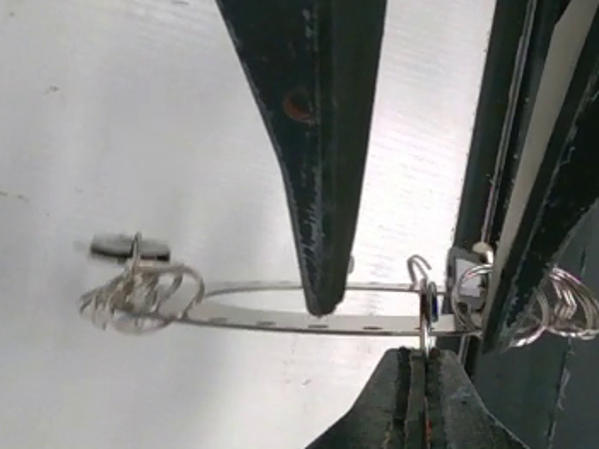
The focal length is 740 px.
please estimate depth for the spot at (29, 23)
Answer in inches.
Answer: The depth is 14.4 inches.
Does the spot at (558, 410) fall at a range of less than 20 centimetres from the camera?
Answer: nope
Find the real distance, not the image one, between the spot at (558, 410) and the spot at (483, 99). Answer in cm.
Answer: It's about 19.4 centimetres.
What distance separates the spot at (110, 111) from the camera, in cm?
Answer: Its depth is about 37.3 centimetres.
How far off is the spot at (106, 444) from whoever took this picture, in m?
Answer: The camera is 0.366 metres from the spot at (106, 444).
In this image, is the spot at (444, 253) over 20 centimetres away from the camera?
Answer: yep
